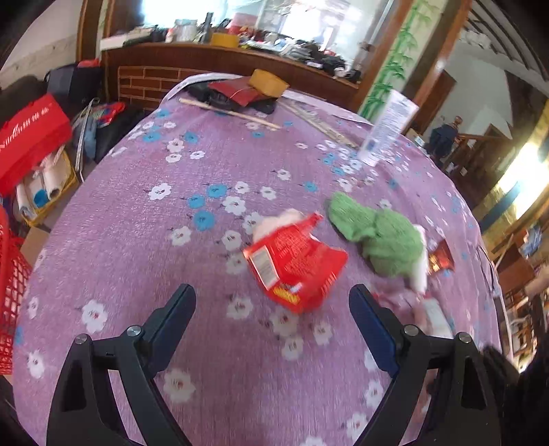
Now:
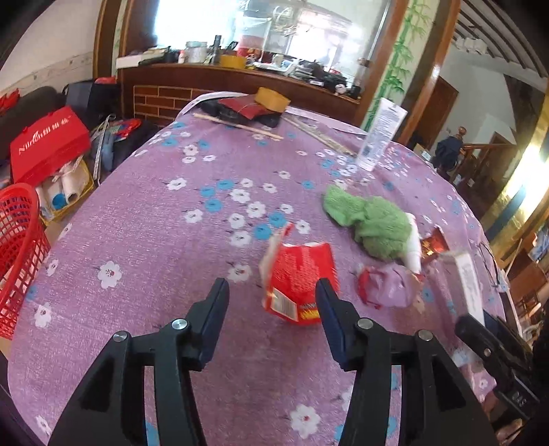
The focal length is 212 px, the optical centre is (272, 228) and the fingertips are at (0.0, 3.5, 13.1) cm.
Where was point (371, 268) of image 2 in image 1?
[380, 294]
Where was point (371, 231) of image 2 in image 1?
[382, 250]
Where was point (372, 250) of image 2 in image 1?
[381, 269]
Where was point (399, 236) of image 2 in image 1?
[412, 258]
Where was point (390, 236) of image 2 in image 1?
[403, 258]
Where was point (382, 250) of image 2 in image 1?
[391, 270]
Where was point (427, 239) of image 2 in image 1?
[434, 253]
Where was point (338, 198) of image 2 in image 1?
[346, 209]
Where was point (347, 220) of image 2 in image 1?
[355, 235]
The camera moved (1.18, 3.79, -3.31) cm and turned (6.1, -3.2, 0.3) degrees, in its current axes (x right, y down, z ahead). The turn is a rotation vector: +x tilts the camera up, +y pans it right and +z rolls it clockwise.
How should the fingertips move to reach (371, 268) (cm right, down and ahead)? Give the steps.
In image 1: (380, 294)
Lens distortion: too large to triangulate
Estimated depth ≈ 19.0 cm
Right of the camera ≈ 9.7 cm
Down from the camera ≈ 4.0 cm
Offset = (right, down, depth) − fingertips = (9.7, 4.0, 19.0) − (0.0, 3.5, 13.1) = (9.7, 0.5, 5.9) cm
Would closing now pinch that exact spot? no
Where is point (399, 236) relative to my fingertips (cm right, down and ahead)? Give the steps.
In image 1: (412, 258)
Lens distortion: too large to triangulate
Estimated depth ≈ 19.7 cm
Right of the camera ≈ 13.6 cm
Down from the camera ≈ 0.9 cm
Offset = (right, down, depth) − fingertips = (13.6, 0.9, 19.7) − (0.0, 3.5, 13.1) = (13.6, -2.6, 6.6) cm
Would closing now pinch that exact spot? no
